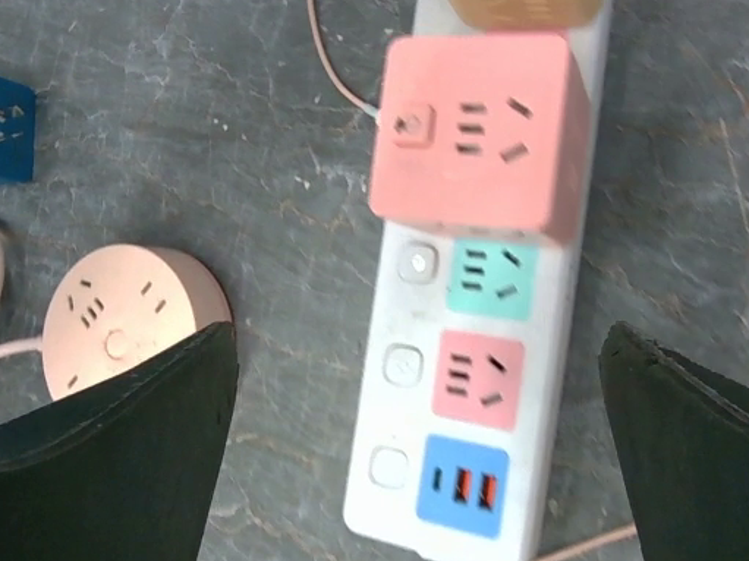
is the gripper's straight-ahead path more than 3cm wide of the pink cube plug at pixel (472, 129)? Yes or no?
no
Is the long white power strip at pixel (422, 394) past the 20cm mark from the gripper's fingertips when measured in a straight line? Yes or no?
no
